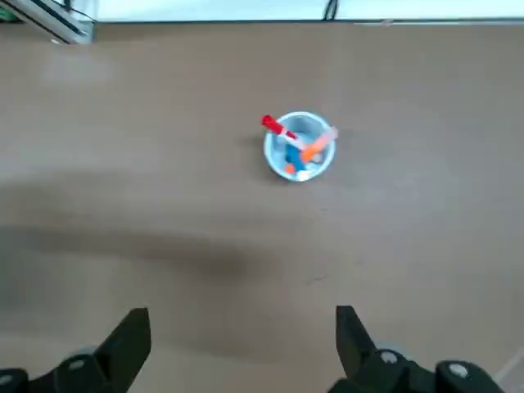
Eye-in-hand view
Which way and how far, horizontally and vertically, to line the fingers up with the small pale-blue cup at x=277, y=155?
1: left 27 millimetres / up 79 millimetres
2: right 27 millimetres / down 79 millimetres
3: left 27 millimetres / down 79 millimetres
4: right 27 millimetres / up 79 millimetres
=> 4: right 27 millimetres / up 79 millimetres
Along the approach axis, how far is the small pale-blue cup at x=277, y=155 ahead of the jaws?
1: 201 millimetres
2: 307 millimetres
3: 714 millimetres
4: 468 millimetres
=> 2: 307 millimetres
